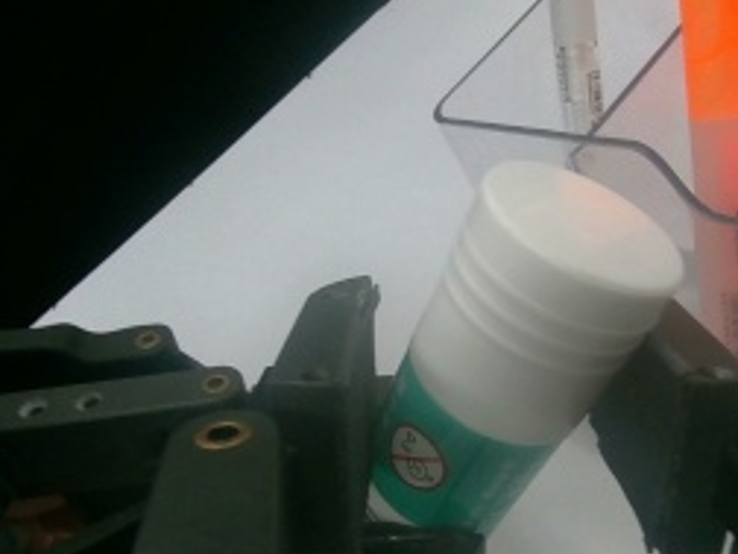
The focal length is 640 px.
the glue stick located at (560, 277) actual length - 0.06 m.
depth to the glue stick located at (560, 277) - 0.07 m.
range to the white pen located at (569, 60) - 0.17 m.
